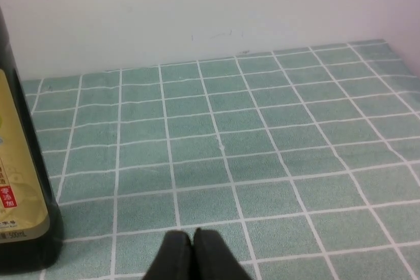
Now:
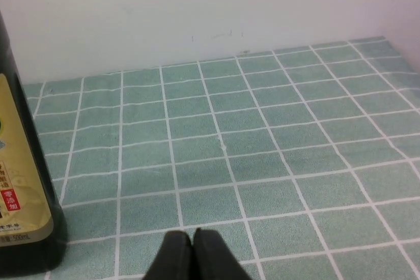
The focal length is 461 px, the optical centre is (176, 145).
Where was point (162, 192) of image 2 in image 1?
[159, 191]
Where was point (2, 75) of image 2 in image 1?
[0, 70]
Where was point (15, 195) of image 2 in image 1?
[12, 192]
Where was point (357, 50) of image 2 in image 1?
[357, 52]
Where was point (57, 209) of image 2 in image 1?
[53, 207]
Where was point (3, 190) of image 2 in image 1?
[0, 186]
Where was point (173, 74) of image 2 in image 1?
[172, 72]
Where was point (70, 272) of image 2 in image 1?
[65, 270]
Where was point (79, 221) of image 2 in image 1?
[75, 219]
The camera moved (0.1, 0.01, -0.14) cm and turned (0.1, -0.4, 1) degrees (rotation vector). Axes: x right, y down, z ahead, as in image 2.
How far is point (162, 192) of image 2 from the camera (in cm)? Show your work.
Match in image 1: (159, 191)
Lens distortion: small
Corrected for the turn = (159, 191) rotated by (-0.1, 0.4, -1) degrees = (163, 192)
Shift in x = 163 - 162 = 1 px, too small to triangulate
Estimated depth ≈ 36.0 cm
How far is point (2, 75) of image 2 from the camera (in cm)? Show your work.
Match in image 1: (0, 70)
Lens distortion: small
Corrected for the turn = (0, 70) rotated by (-0.1, 0.4, -1) degrees = (2, 74)
Shift in y = 74 - 75 = -1 px, too small to triangulate
Estimated depth ≈ 22.4 cm
